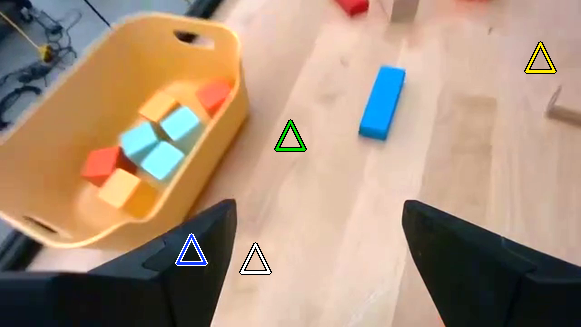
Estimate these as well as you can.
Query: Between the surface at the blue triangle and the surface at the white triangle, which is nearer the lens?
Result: It's the surface at the blue triangle.
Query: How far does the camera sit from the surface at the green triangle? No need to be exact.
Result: Close to 28 cm.
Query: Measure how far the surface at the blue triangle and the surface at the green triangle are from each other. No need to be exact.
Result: Close to 22 cm.
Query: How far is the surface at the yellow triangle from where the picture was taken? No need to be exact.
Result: The surface at the yellow triangle sits about 28 cm away.
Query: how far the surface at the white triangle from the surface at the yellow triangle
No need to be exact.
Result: roughly 32 cm
